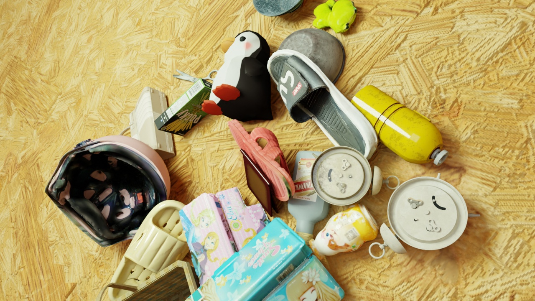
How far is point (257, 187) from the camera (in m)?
0.682
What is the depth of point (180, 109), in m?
0.835
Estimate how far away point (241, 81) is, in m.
0.718
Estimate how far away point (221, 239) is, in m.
0.651
